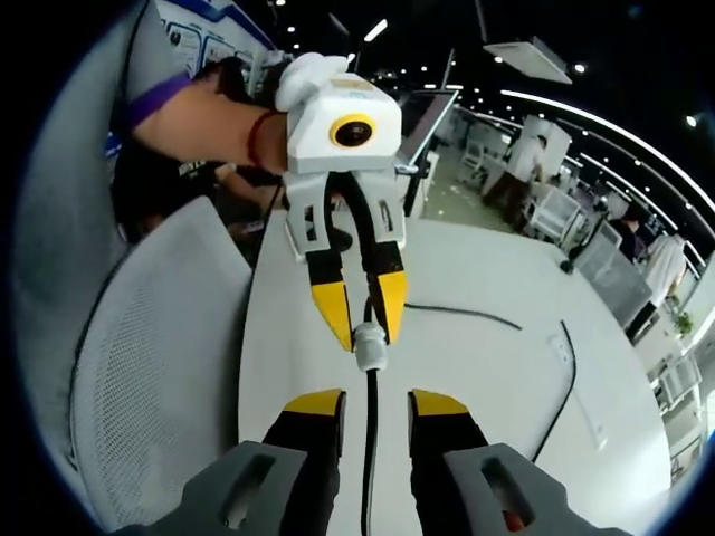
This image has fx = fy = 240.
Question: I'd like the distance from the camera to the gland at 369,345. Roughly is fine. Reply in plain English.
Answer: That's 14 cm.

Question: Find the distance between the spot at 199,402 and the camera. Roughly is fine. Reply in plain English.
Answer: 19 cm from the camera.

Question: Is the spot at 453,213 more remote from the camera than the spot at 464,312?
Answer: yes

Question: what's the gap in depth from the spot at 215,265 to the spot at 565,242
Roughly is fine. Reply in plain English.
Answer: By about 182 cm.

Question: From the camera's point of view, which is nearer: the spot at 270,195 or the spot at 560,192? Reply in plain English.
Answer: The spot at 270,195 is the nearer one.

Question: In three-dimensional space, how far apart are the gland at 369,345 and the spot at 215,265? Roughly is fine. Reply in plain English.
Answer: Approximately 28 cm.

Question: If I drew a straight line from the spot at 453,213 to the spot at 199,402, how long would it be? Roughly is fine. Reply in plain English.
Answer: ~312 cm

